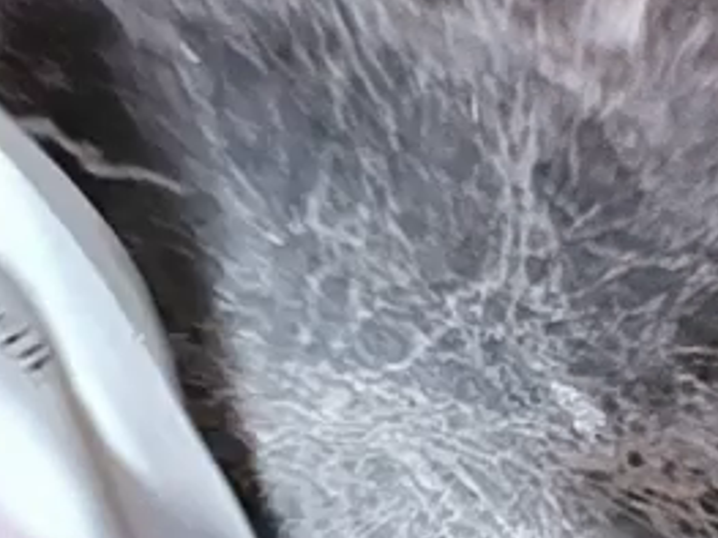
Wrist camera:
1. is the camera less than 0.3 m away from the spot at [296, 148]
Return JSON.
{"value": true}
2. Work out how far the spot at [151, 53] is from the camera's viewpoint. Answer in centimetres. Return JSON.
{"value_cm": 14.8}
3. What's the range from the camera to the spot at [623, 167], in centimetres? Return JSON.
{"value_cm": 11.9}
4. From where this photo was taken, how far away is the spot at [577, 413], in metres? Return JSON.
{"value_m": 0.124}
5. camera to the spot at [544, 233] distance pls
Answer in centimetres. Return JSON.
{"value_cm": 12.4}
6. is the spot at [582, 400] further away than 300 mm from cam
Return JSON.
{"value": false}
